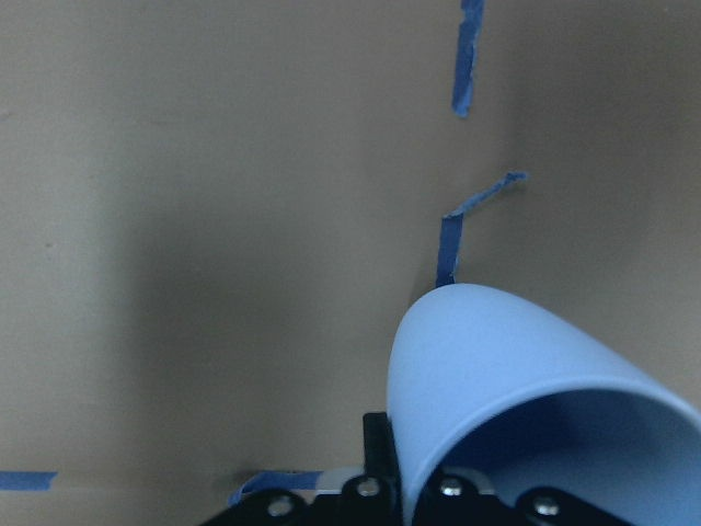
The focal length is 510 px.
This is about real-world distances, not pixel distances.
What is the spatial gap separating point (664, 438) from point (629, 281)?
4.13 inches

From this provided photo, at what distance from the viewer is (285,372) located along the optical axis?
0.773ft

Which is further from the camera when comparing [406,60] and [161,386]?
[161,386]

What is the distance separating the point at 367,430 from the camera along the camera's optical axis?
146mm

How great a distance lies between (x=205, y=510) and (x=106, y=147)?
17.5cm

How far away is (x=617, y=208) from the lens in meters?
0.230

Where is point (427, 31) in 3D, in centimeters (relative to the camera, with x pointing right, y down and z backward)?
(3.1, -9.6, -21.0)

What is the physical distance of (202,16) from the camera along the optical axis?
20.3cm

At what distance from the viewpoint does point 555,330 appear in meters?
0.163

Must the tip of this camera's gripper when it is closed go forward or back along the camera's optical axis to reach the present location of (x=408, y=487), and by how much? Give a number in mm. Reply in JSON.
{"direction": "back", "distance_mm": 41}

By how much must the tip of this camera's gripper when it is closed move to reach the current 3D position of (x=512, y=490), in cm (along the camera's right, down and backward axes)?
(4.4, 2.3, -2.1)

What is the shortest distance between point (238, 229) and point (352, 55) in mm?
87

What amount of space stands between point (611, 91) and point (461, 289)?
10.9cm

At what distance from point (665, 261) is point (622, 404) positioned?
103 millimetres

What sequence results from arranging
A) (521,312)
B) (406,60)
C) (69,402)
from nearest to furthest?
(521,312), (406,60), (69,402)

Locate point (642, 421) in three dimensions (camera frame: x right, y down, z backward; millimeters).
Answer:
(90, 49, -158)

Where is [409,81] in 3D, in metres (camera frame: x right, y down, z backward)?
(0.023, -0.077, -0.213)

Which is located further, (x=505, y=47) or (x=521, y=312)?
(x=505, y=47)

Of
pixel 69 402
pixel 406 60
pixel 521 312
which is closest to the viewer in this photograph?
pixel 521 312

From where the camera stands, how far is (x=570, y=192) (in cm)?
22.7

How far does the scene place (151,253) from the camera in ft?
0.724

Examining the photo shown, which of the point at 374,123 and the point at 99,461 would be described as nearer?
the point at 374,123

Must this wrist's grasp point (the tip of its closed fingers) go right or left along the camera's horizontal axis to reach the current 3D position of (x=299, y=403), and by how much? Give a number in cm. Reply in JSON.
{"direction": "left", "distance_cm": 3.8}

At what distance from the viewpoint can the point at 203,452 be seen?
0.790ft

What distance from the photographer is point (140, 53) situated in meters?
0.204

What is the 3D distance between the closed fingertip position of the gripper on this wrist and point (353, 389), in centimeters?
8.0

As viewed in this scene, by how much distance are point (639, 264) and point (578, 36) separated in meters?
0.106
